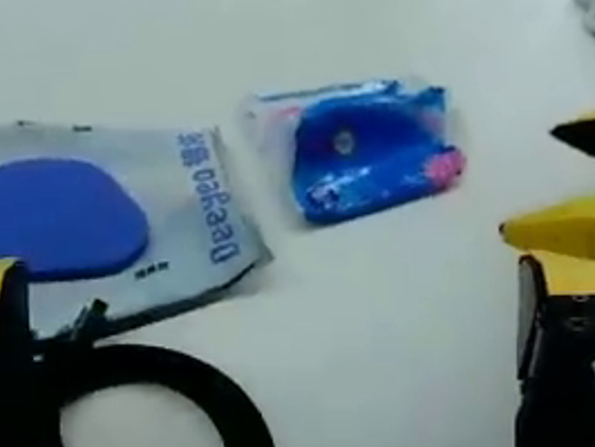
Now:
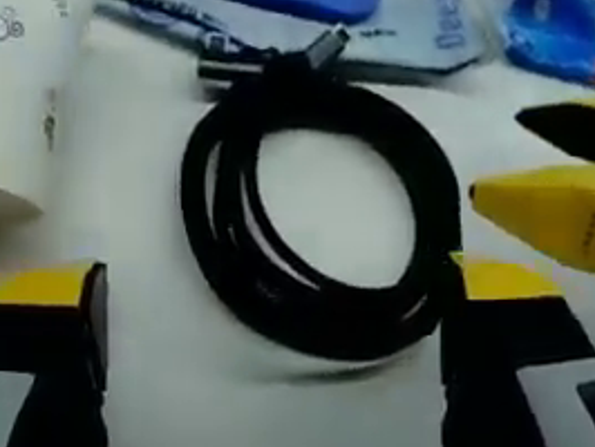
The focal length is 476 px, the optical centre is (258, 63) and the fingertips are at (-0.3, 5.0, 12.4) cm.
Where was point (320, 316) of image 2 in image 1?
out of view
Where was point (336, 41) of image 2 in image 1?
[93, 315]
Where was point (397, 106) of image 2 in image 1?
[171, 350]
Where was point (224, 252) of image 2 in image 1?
out of view
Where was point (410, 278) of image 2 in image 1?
out of view
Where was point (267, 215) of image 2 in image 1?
out of view
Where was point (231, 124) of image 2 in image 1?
[29, 411]
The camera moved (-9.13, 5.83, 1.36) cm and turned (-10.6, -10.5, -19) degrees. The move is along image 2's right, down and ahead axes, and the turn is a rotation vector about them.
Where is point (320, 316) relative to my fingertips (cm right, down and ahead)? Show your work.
Same point in image 1: out of view, so can't triangulate
Estimated depth ≈ 13.0 cm
Right of the camera ≈ 1.9 cm
Down from the camera ≈ 7.7 cm
Offset = (right, down, depth) - fingertips = (1.9, 7.7, 13.0) - (-0.3, 5.0, 12.4) = (2.2, 2.7, 0.6) cm
Between the fingers? no
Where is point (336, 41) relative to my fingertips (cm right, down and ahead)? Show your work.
Same point in image 1: (93, 315)
Lens distortion: too large to triangulate
Estimated depth ≈ 18.4 cm
Right of the camera = (x - centre x) * depth / focal length = (336 - 258) * 18.4 / 476 = 3.0 cm
Down from the camera = (y - centre y) * depth / focal length = (41 - 63) * 18.4 / 476 = -0.9 cm
Offset = (right, down, depth) - fingertips = (3.0, -0.9, 18.4) - (-0.3, 5.0, 12.4) = (3.3, -5.9, 6.0) cm
Between the fingers? no
